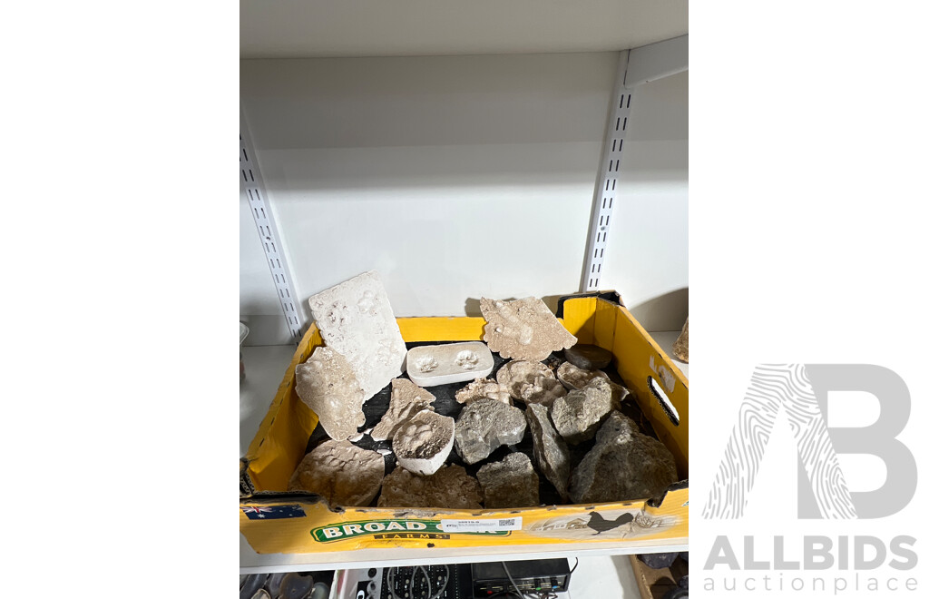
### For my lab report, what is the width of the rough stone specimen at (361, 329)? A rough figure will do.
11 cm

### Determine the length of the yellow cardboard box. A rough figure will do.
46 cm

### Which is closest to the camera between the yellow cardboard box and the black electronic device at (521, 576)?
The yellow cardboard box

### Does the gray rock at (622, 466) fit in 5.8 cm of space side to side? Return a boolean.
False

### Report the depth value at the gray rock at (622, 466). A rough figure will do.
68 cm

